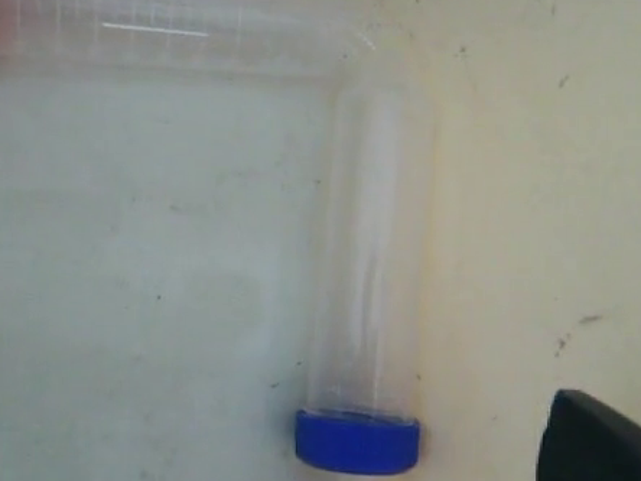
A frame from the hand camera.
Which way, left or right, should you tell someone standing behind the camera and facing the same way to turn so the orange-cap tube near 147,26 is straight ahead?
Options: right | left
left
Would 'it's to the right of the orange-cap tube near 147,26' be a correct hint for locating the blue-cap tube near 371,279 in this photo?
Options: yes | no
yes
